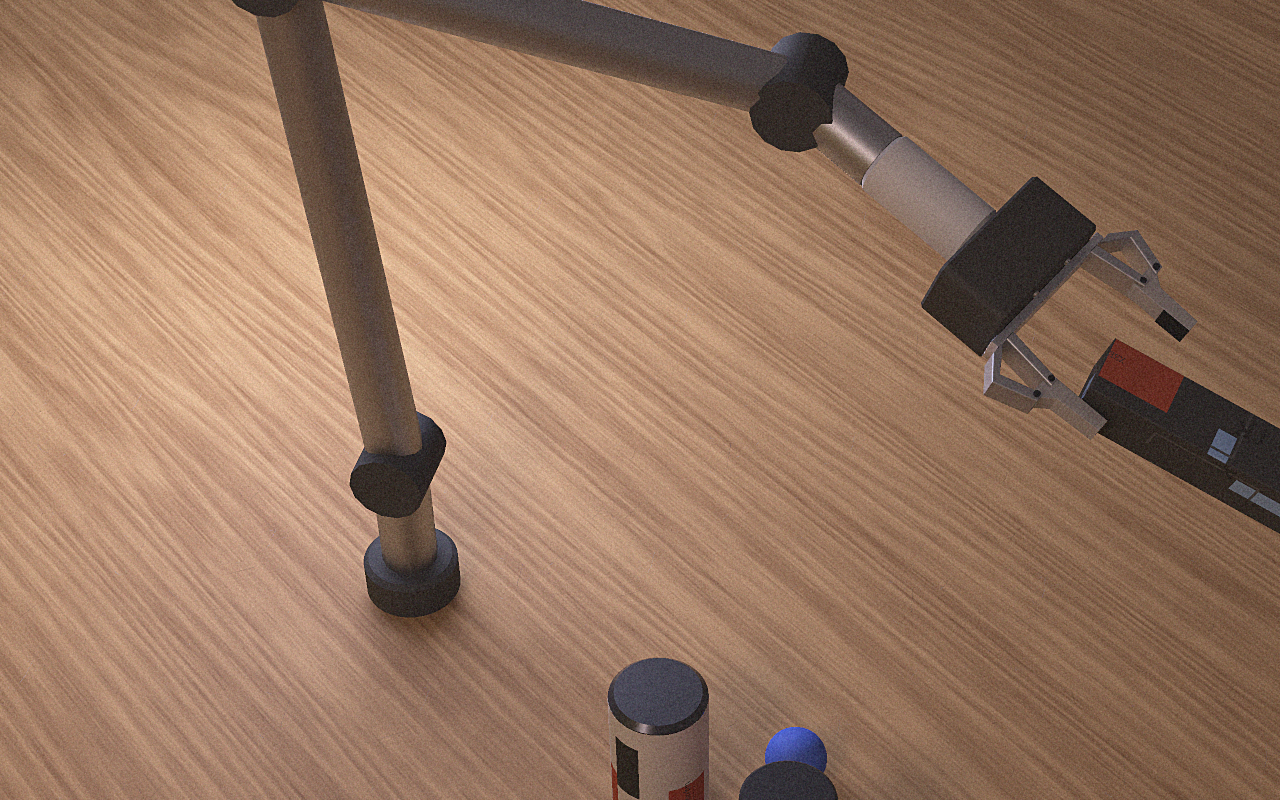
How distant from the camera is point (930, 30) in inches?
88.96

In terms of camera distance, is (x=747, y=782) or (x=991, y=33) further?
(x=991, y=33)

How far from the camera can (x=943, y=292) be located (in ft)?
4.55

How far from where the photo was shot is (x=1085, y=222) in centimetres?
140.4

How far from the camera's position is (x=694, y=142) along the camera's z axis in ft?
6.97

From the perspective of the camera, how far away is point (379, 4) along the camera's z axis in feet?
4.43

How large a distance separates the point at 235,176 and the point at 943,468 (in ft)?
2.45

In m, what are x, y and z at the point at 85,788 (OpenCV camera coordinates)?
(-0.387, 0.271, 1.560)

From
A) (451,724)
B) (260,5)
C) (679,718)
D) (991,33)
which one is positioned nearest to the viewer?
(260,5)

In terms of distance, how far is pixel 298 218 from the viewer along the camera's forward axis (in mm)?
2047

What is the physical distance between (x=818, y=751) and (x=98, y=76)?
1118mm

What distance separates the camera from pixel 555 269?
1983 mm

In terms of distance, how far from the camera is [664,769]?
1.46 meters

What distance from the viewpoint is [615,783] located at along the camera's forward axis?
4.909ft

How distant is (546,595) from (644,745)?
0.877 ft

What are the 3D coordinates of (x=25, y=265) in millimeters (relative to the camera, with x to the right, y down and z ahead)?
(-551, -121, 2004)

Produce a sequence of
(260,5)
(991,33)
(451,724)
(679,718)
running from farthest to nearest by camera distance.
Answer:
(991,33), (451,724), (679,718), (260,5)

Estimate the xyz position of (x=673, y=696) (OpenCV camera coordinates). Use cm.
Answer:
(2.2, 19.3, 145.2)

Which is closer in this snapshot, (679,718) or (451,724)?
(679,718)

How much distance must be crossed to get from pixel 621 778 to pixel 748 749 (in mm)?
128

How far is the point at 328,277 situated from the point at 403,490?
0.599 feet

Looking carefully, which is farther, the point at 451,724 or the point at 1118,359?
the point at 451,724

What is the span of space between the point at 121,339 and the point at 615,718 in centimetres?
69.3
